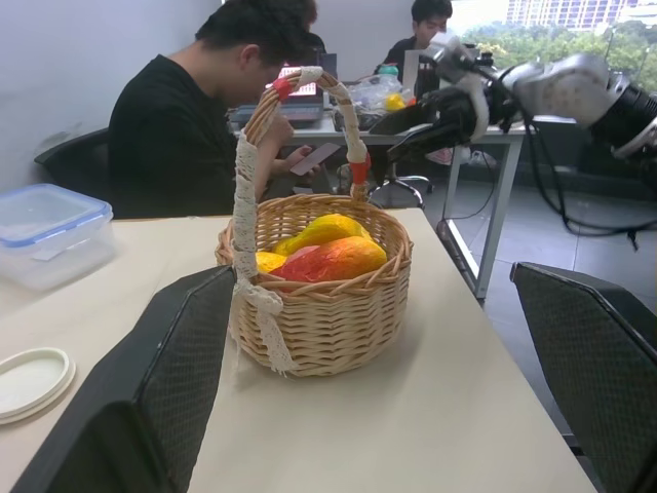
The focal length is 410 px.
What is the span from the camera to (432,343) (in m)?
0.430

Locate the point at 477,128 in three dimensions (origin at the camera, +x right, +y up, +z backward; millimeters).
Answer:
(157, 126, -421)

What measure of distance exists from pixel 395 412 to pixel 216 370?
306 mm

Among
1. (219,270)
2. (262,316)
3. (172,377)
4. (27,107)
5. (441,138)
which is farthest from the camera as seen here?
(27,107)

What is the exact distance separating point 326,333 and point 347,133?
0.194m

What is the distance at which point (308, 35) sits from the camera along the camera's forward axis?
886 mm

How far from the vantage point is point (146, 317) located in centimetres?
7.1

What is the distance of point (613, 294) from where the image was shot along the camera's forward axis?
7.4cm

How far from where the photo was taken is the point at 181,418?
0.217 feet

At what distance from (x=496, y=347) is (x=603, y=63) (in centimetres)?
30.2

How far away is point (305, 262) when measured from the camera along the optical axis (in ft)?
1.228

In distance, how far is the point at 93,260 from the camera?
0.587m

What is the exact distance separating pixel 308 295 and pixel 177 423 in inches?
9.78

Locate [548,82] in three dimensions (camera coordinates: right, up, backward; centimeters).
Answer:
(22.0, 16.6, -39.9)

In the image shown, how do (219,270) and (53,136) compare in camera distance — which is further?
(53,136)

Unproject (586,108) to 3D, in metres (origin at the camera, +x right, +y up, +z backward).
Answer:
(0.257, 0.140, -0.397)

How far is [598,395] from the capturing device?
0.234 feet

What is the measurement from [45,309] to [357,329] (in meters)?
0.406

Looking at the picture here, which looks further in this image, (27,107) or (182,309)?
(27,107)

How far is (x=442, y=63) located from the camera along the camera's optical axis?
416 mm

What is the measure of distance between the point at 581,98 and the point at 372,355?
1.064 ft

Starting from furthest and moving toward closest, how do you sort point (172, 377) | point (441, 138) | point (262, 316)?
point (441, 138), point (262, 316), point (172, 377)

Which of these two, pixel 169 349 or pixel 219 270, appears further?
pixel 219 270
